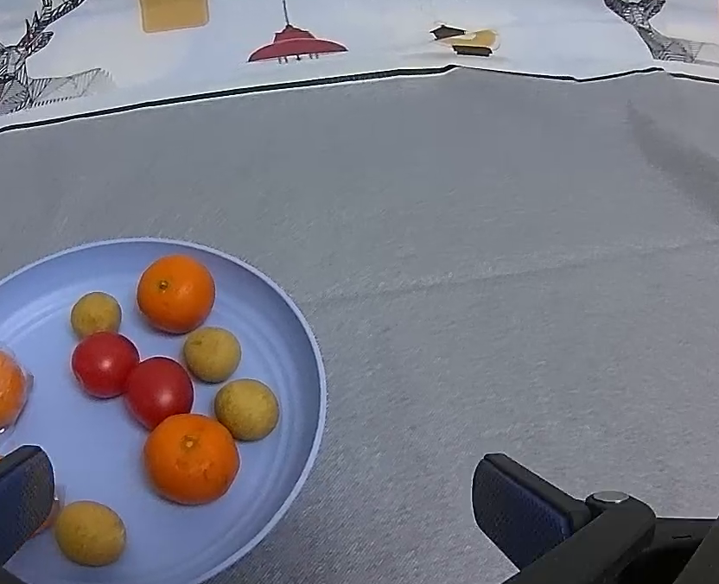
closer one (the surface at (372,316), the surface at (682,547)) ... the surface at (682,547)
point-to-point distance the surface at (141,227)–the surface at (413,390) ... 0.19 m
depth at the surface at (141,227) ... 0.37 m
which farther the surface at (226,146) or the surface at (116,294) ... the surface at (226,146)
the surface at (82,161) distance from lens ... 0.41 m
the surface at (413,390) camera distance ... 0.31 m
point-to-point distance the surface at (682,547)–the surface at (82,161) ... 0.43 m
